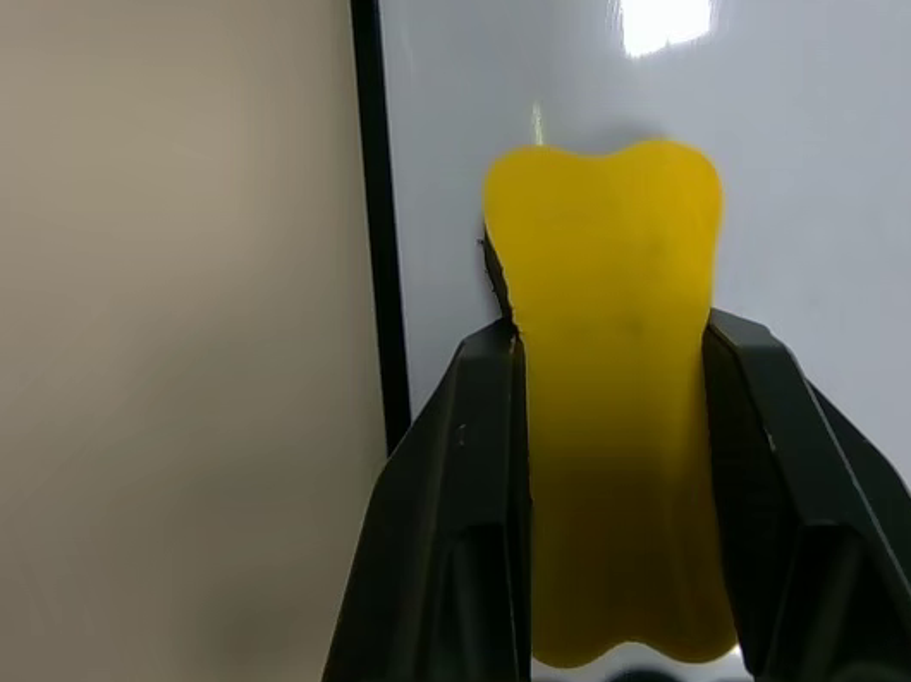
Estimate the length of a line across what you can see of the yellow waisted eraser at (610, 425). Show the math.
Real size ≈ 6.0 cm
Edge pixels: (601, 157), (619, 641)
Size in pixels = √((619 − 601)² + (641 − 157)²) = 484 px
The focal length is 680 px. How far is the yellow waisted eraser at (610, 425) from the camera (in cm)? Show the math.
Distance = focal length × real size / size in pixels = 680 × 6.0 / 484 = 8.4 cm
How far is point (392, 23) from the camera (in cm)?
9.7
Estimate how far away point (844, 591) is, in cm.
6.1
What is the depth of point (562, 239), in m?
0.087
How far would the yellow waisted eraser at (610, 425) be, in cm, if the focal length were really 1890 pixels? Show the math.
Distance = focal length × real size / size in pixels = 1890 × 6.0 / 484 = 23.4 cm
